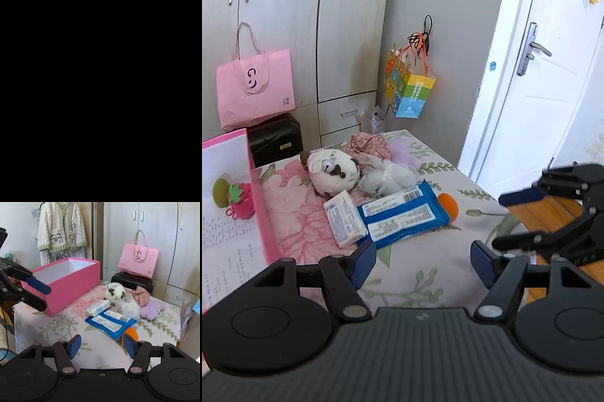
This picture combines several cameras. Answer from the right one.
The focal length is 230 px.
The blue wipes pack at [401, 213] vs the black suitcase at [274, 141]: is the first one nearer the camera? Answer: yes
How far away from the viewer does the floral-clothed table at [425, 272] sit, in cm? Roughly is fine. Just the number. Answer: 29
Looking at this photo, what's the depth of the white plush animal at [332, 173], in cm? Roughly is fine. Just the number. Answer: 33
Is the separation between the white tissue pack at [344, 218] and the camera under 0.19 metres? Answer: no
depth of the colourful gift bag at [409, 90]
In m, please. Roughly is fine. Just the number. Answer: 0.78
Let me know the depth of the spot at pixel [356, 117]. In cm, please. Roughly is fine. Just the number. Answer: 121
